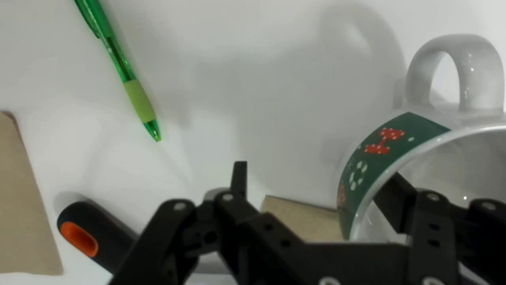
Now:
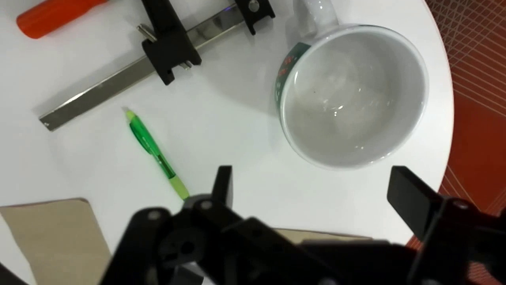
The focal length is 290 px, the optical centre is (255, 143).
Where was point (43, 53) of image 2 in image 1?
out of view
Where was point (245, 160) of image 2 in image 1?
[249, 60]
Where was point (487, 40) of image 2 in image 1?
out of view
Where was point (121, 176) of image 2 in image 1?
[56, 74]
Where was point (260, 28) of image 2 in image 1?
out of view
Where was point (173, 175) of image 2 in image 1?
[130, 76]
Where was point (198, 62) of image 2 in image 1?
out of view
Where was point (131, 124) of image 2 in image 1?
out of view
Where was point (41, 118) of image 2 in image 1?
out of view
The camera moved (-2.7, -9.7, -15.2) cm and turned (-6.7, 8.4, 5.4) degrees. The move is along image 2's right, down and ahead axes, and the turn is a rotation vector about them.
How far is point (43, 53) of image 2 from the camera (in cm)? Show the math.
Same point in image 1: out of view, so can't triangulate
Estimated depth: about 26.9 cm
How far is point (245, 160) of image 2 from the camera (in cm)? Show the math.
Same point in image 1: (249, 60)
Lens distortion: small
Without the rotation = (249, 60) rotated by (6.7, -8.4, -5.4) degrees = (195, 23)
Shift in y = 23 - 160 = -137 px
Pixels from centre = 23 - 143 = -120 px
Depth = (focal length * move down - pixels from centre * move ahead) / shift = (290 * (-9.7) - (-120) * (-15.2)) / (-137) = (-2813 - 1824) / (-137) = -4637 / (-137) = 33.8 cm
